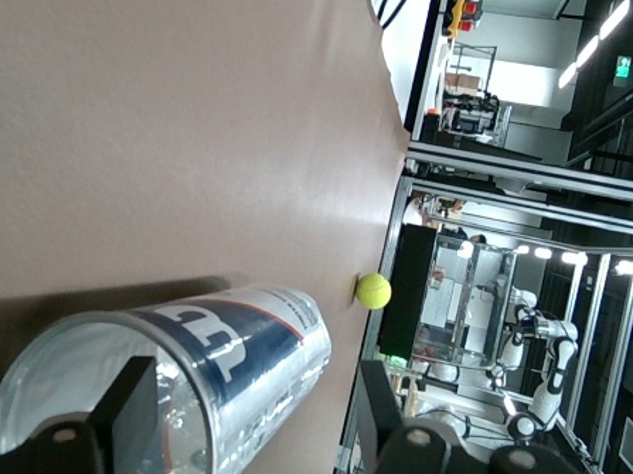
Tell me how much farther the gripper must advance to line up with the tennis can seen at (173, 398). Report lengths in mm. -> 38 mm.
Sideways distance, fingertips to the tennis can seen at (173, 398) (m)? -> 0.034 m to the left.
